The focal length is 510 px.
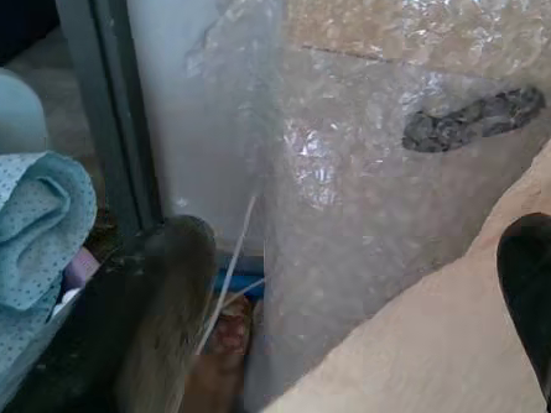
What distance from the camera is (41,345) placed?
6.5 centimetres

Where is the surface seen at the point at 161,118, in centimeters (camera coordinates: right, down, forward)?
(-19.2, -15.1, 88.5)

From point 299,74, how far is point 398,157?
2.10 inches

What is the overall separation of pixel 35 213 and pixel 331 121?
22.5 cm

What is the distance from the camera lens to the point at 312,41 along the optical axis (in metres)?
0.20

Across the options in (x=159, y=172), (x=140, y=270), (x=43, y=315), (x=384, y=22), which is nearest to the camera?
(x=140, y=270)

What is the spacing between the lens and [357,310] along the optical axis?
0.26 m

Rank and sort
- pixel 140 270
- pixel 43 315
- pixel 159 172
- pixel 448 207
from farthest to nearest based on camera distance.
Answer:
pixel 159 172 → pixel 43 315 → pixel 448 207 → pixel 140 270

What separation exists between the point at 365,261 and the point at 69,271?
0.22 meters

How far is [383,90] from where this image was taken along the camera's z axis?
194 mm

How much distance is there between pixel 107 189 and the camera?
94.9cm

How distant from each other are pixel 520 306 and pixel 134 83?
0.83 m

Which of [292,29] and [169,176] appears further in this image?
[169,176]

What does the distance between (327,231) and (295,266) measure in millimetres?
35

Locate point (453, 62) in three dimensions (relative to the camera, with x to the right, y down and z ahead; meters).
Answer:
(0.066, -0.053, 0.180)

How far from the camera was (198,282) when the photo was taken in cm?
9.6

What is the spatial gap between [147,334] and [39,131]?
17.72 inches

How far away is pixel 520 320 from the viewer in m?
0.09

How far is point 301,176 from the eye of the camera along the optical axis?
234 mm

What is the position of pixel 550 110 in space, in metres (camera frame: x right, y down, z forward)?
(0.102, -0.036, 0.177)

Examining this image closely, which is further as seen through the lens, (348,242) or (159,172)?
(159,172)

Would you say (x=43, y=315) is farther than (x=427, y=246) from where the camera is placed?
Yes

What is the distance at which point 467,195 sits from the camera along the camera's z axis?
0.20 meters
